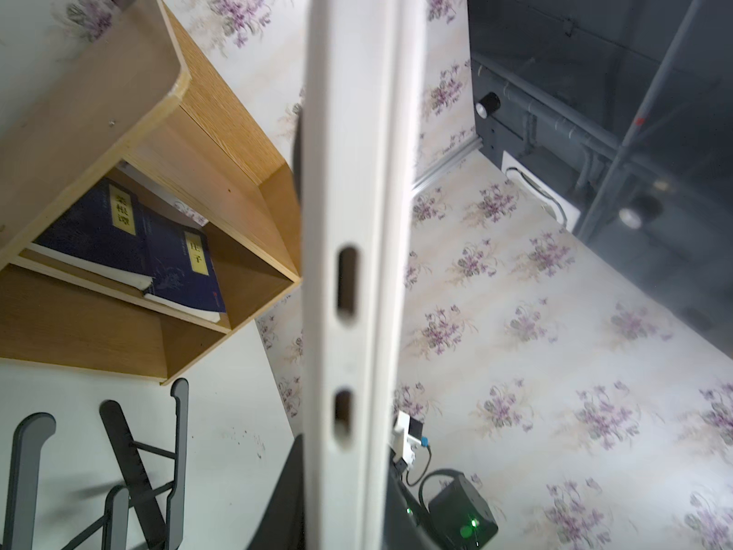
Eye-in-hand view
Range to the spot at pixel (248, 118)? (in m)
0.525 meters
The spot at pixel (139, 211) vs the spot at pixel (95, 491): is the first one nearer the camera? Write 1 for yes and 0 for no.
0
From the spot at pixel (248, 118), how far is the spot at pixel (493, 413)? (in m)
0.834 meters
